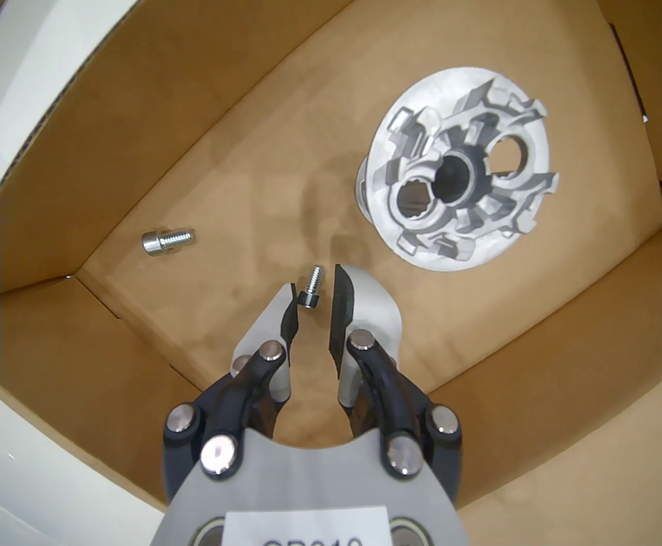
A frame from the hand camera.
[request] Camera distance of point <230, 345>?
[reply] 0.152 m
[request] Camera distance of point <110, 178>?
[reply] 0.090 m
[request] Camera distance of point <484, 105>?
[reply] 0.065 m
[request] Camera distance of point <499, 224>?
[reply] 0.077 m
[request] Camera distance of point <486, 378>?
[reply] 0.152 m
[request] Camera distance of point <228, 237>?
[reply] 0.130 m
